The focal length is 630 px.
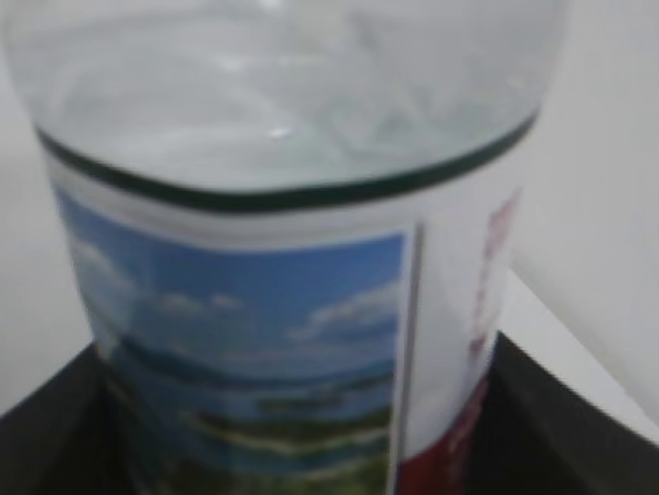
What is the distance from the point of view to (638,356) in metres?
0.445

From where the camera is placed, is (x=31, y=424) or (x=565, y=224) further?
(x=565, y=224)

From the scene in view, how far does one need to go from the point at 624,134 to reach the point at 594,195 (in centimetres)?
4.6

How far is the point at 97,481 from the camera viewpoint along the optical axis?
0.280ft

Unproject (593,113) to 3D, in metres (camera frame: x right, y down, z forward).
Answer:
(0.174, -0.089, 0.425)

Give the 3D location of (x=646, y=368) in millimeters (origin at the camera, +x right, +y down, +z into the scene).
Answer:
(211, 80, 443)

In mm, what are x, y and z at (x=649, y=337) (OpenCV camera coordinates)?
(210, 58, 437)

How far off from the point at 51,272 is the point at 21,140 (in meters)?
0.106

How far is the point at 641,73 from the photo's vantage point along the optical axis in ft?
1.303

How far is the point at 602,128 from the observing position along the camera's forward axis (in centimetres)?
42.4

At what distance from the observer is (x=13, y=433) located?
7.4 cm

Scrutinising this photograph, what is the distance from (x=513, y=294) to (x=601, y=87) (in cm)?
15.2

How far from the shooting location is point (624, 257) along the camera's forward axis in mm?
435

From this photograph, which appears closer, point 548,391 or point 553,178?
point 548,391

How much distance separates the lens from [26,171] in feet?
1.177

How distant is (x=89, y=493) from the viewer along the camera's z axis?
8.3cm

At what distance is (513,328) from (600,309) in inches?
2.72

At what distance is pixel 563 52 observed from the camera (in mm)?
429

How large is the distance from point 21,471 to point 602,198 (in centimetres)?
43.0

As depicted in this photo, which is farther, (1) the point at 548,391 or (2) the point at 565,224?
(2) the point at 565,224
